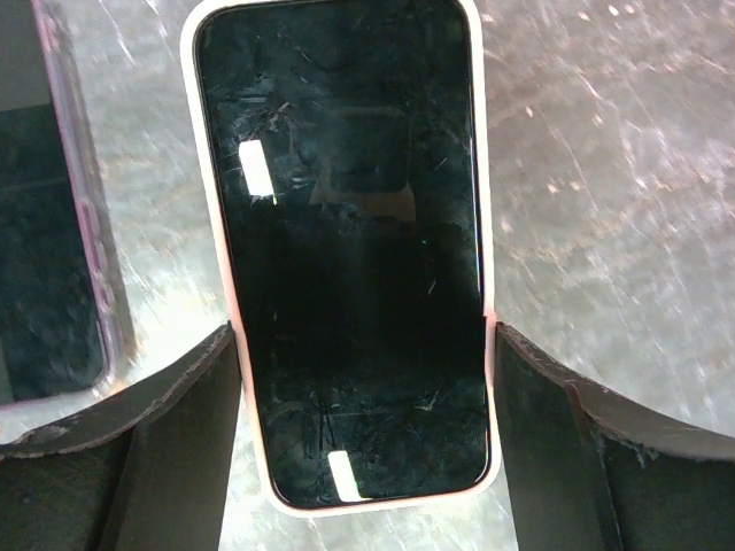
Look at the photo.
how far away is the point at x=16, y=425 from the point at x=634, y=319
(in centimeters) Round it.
The Euclidean distance from the point at x=634, y=319 to the point at x=16, y=425 measures 25 cm.
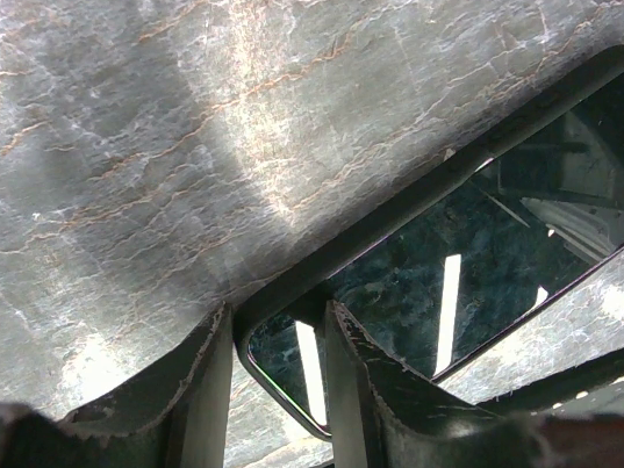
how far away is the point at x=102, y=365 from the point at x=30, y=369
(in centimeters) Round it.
The Euclidean distance from the point at x=30, y=369 to the point at x=102, y=365 measures 2 cm.
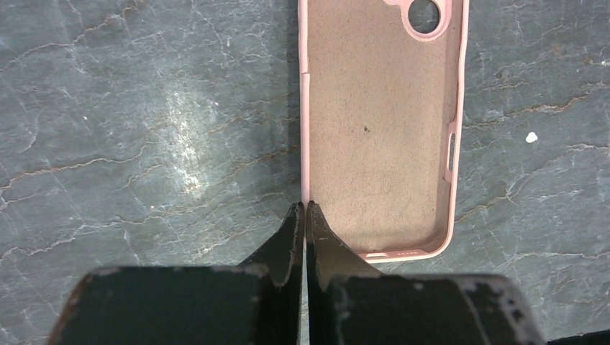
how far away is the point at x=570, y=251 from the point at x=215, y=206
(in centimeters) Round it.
The Euclidean distance from the point at x=215, y=206 to the point at x=570, y=251 measures 23 cm.
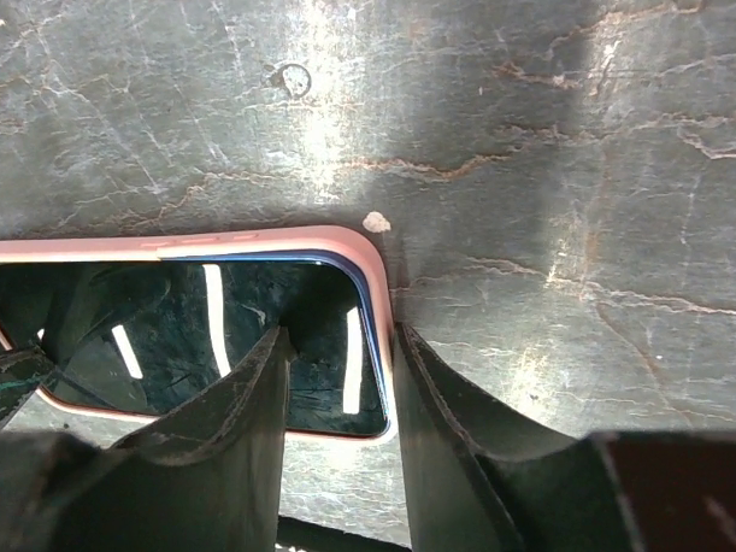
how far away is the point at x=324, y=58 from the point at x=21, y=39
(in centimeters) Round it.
The Euclidean distance from the point at x=21, y=39 to the point at x=324, y=58 measures 9 cm.
